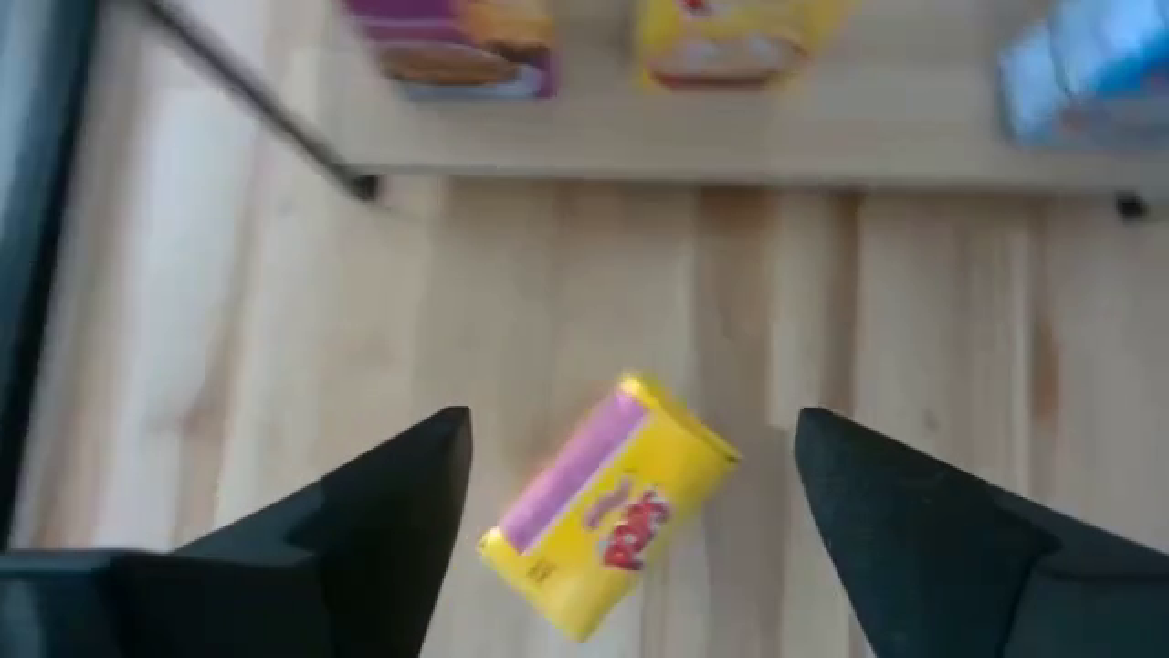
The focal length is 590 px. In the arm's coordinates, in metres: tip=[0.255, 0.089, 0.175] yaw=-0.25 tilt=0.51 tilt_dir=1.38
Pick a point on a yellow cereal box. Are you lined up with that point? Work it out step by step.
Yellow cereal box: pixel (643, 463)
Going straight down, the gripper lands at: (631, 435)
Error right in the image ≈ 0.004 m
Error up in the image ≈ -0.007 m
Image right, in the arm's axes = (cos(yaw), sin(yaw)) = (cos(-0.25), sin(-0.25)) = (0.969, -0.247)
Image up, in the arm's axes = (-sin(yaw), cos(yaw)) = (0.247, 0.969)
Move = error right × image right + error up × image up = 0.004 × (0.969, -0.247) + (-0.007) × (0.247, 0.969) = (0.002, -0.008) m
New position = tip + move = (0.255, 0.089) + (0.002, -0.008) = (0.257, 0.081) m
Length of the move = √(0.002² + (-0.008)²) = 0.008 m
Lined up (within 0.02 m)? 0.008 < 0.02, so yes
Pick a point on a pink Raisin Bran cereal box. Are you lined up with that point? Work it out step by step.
Pink Raisin Bran cereal box: pixel (461, 48)
Going straight down, the gripper lands at: (631, 435)
Error right in the image ≈ -0.064 m
Error up in the image ≈ 0.153 m
Image right, in the arm's axes = (cos(yaw), sin(yaw)) = (cos(-0.25), sin(-0.25)) = (0.969, -0.247)
Image up, in the arm's axes = (-sin(yaw), cos(yaw)) = (0.247, 0.969)
Move = error right × image right + error up × image up = -0.064 × (0.969, -0.247) + 0.153 × (0.247, 0.969) = (-0.024, 0.164) m
New position = tip + move = (0.255, 0.089) + (-0.024, 0.164) = (0.231, 0.253) m
Length of the move = √((-0.024)² + 0.164²) = 0.166 m
Lined up (within 0.02 m)? 0.166 ≥ 0.02, so no
